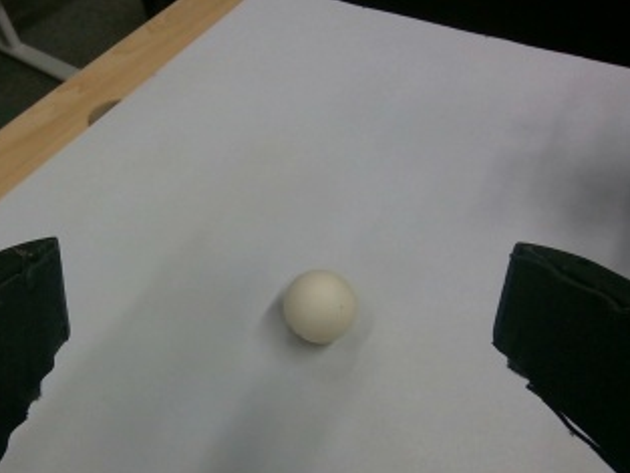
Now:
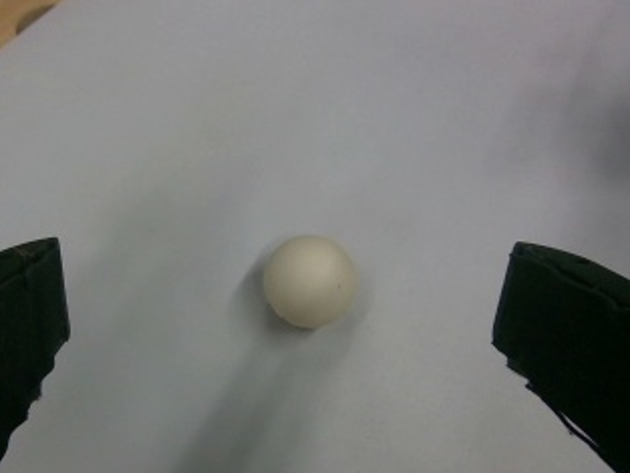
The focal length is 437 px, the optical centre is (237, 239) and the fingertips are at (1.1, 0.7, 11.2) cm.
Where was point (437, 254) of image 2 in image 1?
[430, 285]
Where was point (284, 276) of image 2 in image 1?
[298, 300]
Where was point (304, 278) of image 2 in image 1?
[313, 301]
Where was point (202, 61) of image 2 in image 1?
[237, 139]
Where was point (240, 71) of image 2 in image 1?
[267, 145]
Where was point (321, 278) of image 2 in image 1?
[326, 301]
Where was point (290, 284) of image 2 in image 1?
[302, 306]
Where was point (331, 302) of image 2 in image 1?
[335, 321]
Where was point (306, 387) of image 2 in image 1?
[320, 393]
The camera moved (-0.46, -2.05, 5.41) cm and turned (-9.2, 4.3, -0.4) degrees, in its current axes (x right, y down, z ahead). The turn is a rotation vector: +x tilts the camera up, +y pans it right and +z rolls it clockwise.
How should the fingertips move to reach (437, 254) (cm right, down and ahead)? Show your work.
In image 1: (430, 285)
Lens distortion: small
Without the rotation = (430, 285) rotated by (9.2, -4.3, 0.4) degrees = (391, 215)
Shift in x = 391 - 437 = -46 px
Pixels from centre = 391 - 237 = 154 px
Depth = (focal length × move right - pixels from centre × move ahead) / shift = (437 × (-0.46) - 154 × 5.41) / (-46) = (-201.02 - 833.14) / (-46) = -1034.16 / (-46) = 22.5 cm
Right of the camera = (x - centre x) × depth / focal length = (437 - 237) × 22.5 / 437 = 10.3 cm
Down from the camera = (y - centre y) × depth / focal length = (254 - 239) × 22.5 / 437 = 0.8 cm
From the fingertips = (right, down, depth) - fingertips = (10.3, 0.8, 22.5) - (1.1, 0.7, 11.2) = (9.2, 0.1, 11.3) cm
Between the fingers? no
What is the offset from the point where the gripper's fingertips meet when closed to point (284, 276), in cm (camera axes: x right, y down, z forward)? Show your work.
In image 1: (298, 300)
Lens distortion: small
Without the rotation = (298, 300) rotated by (9.2, -4.3, 0.4) degrees = (264, 230)
Shift in y = 230 - 276 = -46 px
Pixels from centre = 230 - 239 = -9 px
Depth = (focal length × move down - pixels from centre × move ahead) / shift = (437 × (-2.05) - (-9) × 5.41) / (-46) = (-895.85 - (-48.69)) / (-46) = -847.16 / (-46) = 18.4 cm
Right of the camera = (x - centre x) × depth / focal length = (284 - 237) × 18.4 / 437 = 2.0 cm
Down from the camera = (y - centre y) × depth / focal length = (276 - 239) × 18.4 / 437 = 1.6 cm
From the fingertips = (right, down, depth) - fingertips = (2.0, 1.6, 18.4) - (1.1, 0.7, 11.2) = (0.9, 0.9, 7.2) cm
Between the fingers? no
